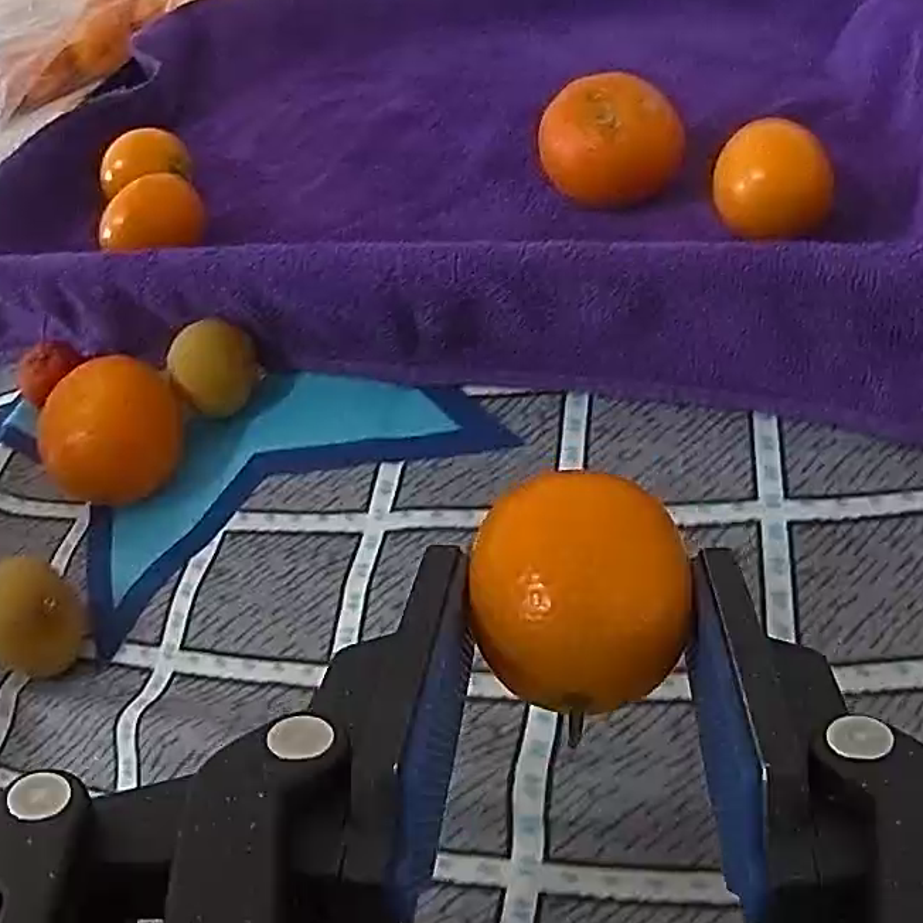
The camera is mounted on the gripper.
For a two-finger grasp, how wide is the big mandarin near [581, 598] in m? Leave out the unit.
0.028
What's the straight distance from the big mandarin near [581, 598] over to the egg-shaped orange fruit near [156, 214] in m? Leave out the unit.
0.207
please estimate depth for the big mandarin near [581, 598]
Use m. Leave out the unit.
0.102
